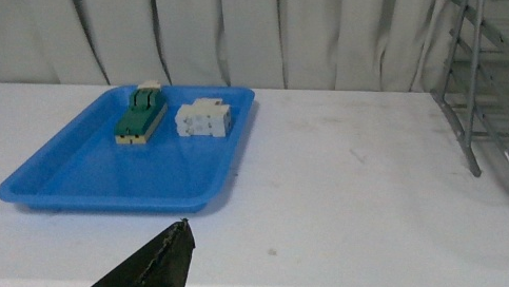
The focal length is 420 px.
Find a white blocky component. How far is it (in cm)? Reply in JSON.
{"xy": [203, 118], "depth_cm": 63.7}
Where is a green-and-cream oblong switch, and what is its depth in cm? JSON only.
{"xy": [140, 115], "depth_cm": 65.1}
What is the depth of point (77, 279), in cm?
41.7
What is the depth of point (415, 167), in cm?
59.5
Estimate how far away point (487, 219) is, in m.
0.50
